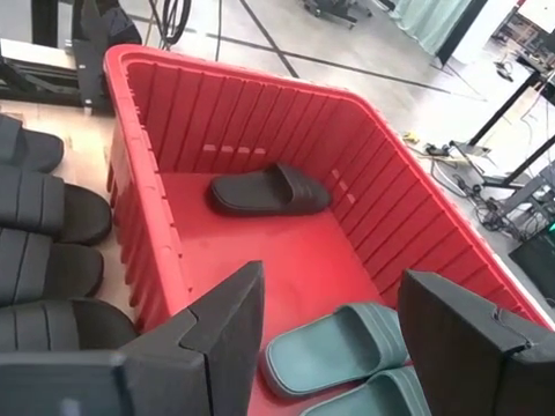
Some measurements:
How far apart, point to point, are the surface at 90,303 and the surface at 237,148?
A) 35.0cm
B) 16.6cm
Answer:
A
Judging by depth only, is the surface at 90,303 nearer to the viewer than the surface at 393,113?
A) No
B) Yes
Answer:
B
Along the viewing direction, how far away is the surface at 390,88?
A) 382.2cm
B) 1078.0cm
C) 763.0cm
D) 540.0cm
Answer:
A
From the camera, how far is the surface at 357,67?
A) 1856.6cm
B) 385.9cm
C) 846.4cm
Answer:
B
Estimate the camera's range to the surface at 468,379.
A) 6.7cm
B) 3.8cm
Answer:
A
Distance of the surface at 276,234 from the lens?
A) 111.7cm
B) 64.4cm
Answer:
B
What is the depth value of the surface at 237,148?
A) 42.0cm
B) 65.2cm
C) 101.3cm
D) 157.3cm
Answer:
B
